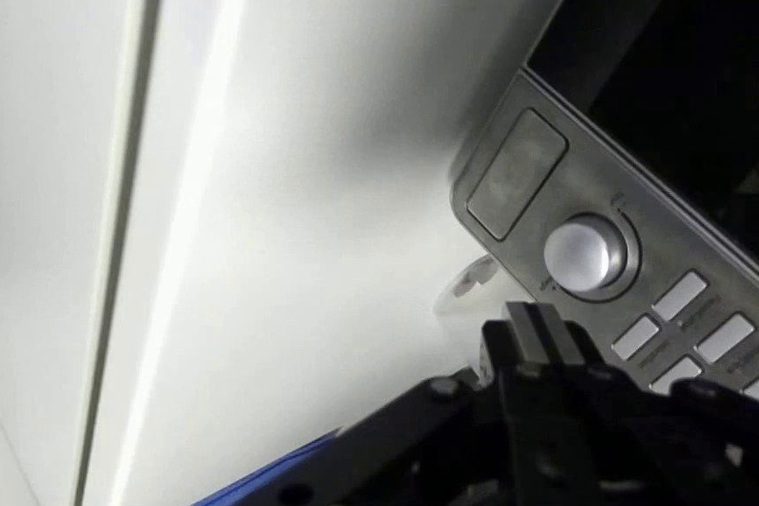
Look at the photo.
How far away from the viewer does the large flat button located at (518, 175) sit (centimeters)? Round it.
29 centimeters

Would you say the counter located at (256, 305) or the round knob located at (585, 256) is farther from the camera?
The counter

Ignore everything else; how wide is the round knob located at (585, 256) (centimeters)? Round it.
3 centimeters

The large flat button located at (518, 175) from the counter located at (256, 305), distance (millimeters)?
143 millimeters

